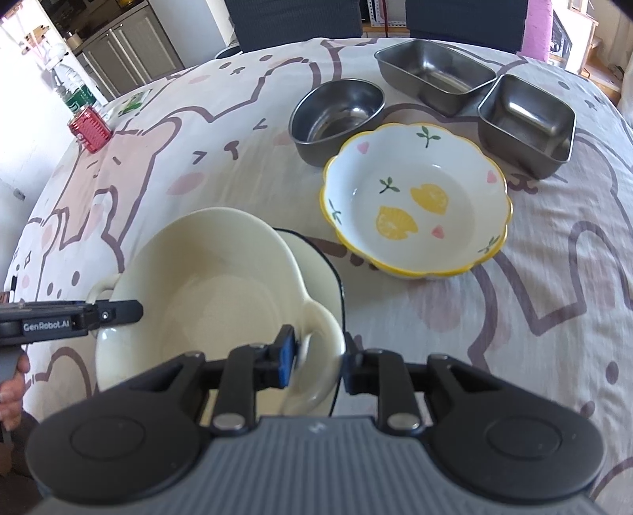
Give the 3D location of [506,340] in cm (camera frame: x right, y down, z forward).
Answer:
(14.8, 5.5, 19.0)

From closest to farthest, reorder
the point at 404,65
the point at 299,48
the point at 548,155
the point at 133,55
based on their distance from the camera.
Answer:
1. the point at 548,155
2. the point at 404,65
3. the point at 299,48
4. the point at 133,55

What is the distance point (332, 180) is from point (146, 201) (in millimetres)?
251

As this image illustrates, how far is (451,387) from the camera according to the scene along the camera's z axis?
0.07m

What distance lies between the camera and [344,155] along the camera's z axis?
0.24m

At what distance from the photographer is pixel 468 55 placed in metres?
0.34

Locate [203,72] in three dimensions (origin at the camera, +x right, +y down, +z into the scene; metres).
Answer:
(-0.227, -0.394, 0.463)

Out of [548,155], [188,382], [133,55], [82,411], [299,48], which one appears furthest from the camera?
[133,55]

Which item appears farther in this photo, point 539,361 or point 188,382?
point 539,361

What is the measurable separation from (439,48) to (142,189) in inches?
17.89

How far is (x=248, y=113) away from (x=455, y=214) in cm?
30.0

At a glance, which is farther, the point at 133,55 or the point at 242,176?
the point at 133,55

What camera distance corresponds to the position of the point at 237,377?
74 mm

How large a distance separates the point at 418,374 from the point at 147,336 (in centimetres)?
19.5

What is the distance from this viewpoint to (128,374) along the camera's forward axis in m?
0.17

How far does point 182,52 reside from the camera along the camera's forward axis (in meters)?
1.68

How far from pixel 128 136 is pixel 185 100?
0.12m

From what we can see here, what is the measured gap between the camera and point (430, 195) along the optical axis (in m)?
0.24

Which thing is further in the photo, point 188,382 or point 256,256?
point 256,256

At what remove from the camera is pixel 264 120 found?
1.127ft

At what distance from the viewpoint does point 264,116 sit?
347 mm

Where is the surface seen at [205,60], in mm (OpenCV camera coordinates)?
(-867, -1634, 1766)

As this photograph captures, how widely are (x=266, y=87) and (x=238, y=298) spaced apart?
35.0cm
